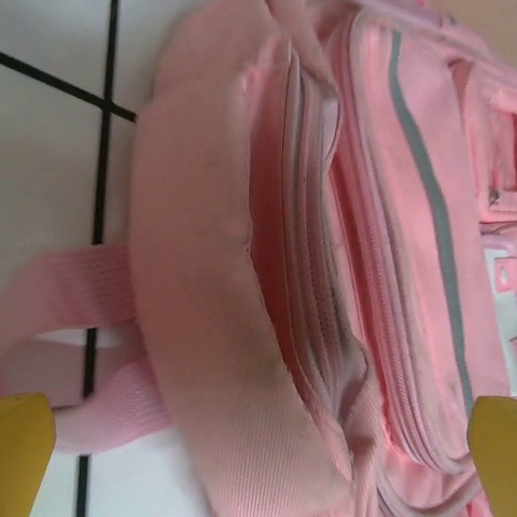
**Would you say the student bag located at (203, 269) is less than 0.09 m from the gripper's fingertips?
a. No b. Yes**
b

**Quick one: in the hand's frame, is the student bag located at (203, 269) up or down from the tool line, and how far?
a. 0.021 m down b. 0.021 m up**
b

